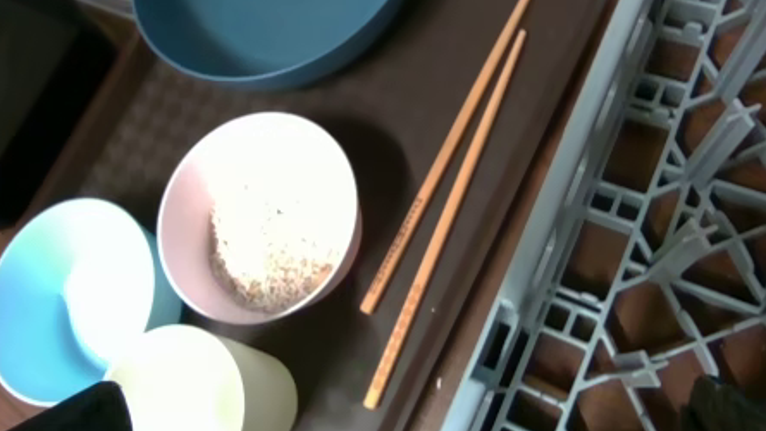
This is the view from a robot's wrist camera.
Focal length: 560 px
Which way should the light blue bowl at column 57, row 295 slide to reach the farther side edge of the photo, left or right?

Right

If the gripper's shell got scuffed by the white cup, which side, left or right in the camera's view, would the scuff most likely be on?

Left

